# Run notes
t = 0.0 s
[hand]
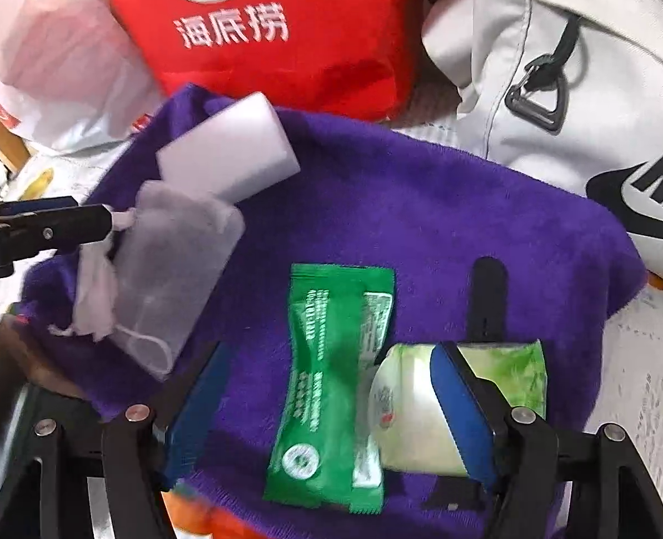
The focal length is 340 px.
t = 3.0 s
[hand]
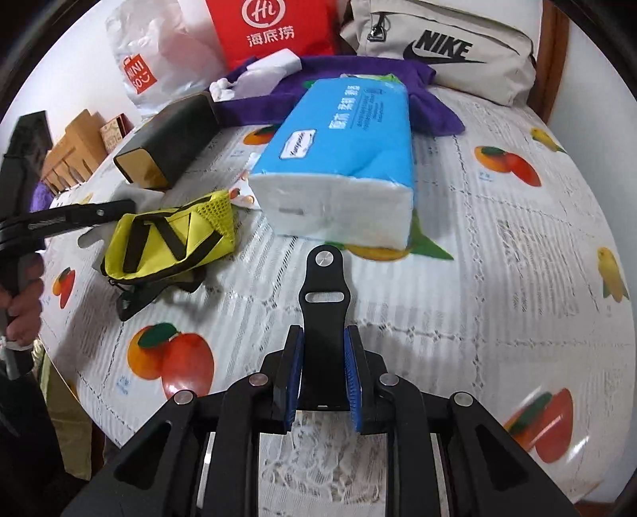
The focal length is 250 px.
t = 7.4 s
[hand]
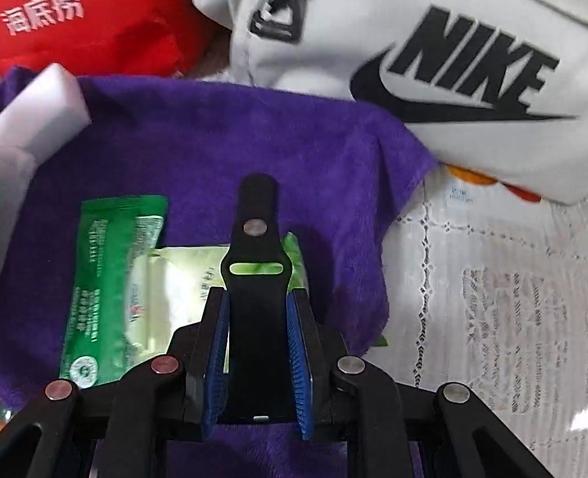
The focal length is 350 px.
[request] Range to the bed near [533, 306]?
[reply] 17cm, roughly.
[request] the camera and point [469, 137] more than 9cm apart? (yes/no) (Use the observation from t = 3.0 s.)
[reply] Yes.
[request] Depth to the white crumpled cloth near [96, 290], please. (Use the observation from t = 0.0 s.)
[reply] About 17cm.
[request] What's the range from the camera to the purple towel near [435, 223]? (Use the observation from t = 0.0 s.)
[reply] Roughly 19cm from the viewpoint.
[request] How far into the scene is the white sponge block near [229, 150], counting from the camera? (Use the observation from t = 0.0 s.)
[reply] That's 18cm.
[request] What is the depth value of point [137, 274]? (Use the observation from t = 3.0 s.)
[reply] The depth is 13cm.
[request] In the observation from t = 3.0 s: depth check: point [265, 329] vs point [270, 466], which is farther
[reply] The farther one is point [265, 329].
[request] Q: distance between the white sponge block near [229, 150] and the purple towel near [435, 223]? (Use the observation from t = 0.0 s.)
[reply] About 13cm.
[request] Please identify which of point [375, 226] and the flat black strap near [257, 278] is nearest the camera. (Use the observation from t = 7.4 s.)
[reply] That would be the flat black strap near [257, 278].
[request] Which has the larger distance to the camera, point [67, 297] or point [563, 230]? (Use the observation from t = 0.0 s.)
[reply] Point [67, 297].
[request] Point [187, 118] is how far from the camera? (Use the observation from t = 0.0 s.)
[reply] Point [187, 118] sits about 23cm away.
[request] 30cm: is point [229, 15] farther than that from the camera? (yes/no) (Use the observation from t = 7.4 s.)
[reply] No.
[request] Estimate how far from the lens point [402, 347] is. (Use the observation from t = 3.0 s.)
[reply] Depth: 12cm.
